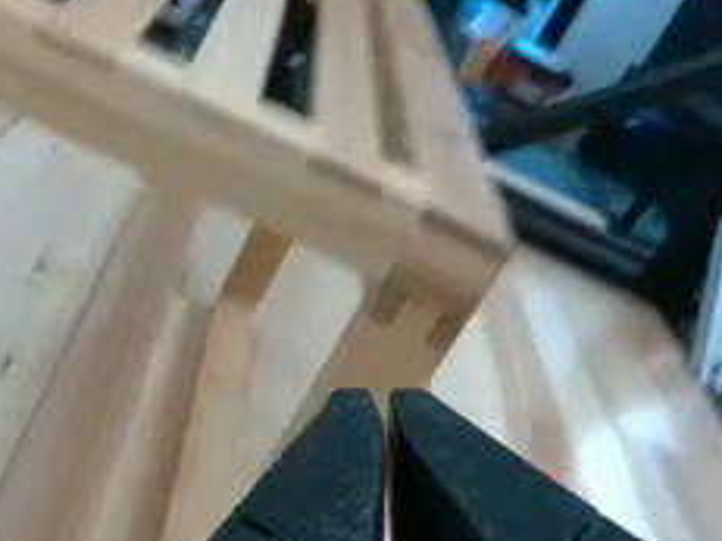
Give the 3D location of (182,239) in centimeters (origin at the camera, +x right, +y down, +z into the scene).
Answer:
(-9.4, -1.6, 52.0)

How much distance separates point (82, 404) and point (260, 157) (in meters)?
0.21

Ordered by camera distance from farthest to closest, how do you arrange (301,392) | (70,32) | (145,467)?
(301,392)
(145,467)
(70,32)

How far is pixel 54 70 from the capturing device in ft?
0.59

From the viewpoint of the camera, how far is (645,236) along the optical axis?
871mm

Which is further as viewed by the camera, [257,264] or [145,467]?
[257,264]

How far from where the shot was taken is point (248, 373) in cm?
44.4

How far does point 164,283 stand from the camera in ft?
1.55

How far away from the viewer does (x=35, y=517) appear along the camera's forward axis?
0.31 metres

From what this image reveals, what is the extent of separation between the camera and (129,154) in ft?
0.62

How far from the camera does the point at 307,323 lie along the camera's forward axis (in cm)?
51.1

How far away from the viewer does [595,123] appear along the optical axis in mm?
780

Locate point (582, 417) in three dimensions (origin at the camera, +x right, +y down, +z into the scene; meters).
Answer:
(0.125, 0.084, 0.587)

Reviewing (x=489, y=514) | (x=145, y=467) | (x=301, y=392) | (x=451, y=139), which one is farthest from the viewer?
(x=301, y=392)

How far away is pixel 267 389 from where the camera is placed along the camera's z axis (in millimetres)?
441

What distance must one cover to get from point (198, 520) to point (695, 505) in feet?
1.06

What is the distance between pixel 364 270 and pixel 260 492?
0.386ft

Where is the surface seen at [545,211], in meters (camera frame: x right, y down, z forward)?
(0.153, -0.050, 0.867)

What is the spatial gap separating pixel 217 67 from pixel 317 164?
0.03 metres

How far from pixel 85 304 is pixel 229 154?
25.9 cm

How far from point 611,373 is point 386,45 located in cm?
40.8
